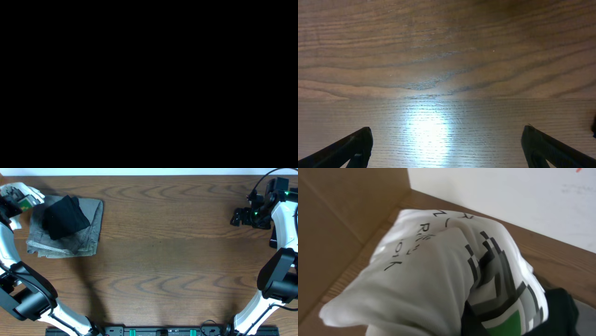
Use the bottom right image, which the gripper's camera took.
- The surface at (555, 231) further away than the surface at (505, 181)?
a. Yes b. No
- a
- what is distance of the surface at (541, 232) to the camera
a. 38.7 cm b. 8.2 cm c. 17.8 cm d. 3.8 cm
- a
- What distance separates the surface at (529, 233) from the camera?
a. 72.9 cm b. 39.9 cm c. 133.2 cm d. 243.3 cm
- b
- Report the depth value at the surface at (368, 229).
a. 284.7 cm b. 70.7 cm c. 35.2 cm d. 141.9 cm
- c
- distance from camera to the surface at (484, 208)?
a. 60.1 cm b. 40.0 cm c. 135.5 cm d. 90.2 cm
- b
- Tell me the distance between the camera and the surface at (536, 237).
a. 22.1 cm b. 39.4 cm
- b
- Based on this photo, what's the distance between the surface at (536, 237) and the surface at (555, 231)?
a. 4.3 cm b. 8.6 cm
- a
